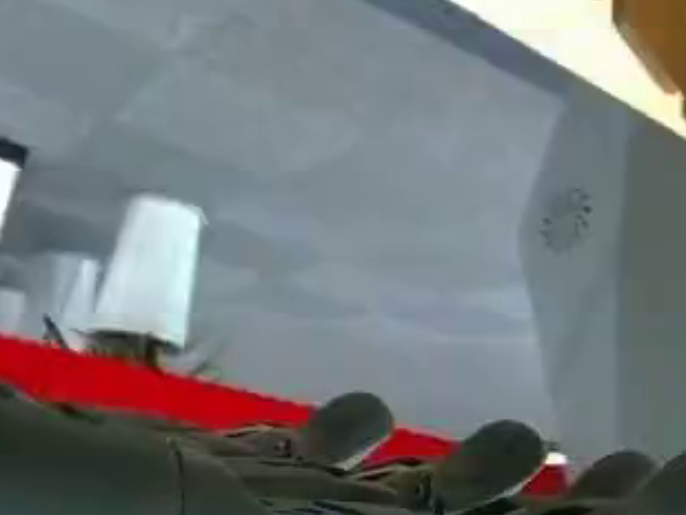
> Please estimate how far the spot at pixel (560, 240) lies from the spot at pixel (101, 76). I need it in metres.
Just about 1.39 metres.
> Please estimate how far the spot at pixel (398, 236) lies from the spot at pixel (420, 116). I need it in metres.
Just about 0.86 metres.
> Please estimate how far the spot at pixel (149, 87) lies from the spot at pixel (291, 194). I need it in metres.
Just about 0.65 metres.
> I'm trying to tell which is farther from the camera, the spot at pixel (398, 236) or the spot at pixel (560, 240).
I'd go with the spot at pixel (398, 236).
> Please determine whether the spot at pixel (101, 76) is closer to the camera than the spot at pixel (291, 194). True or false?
True.
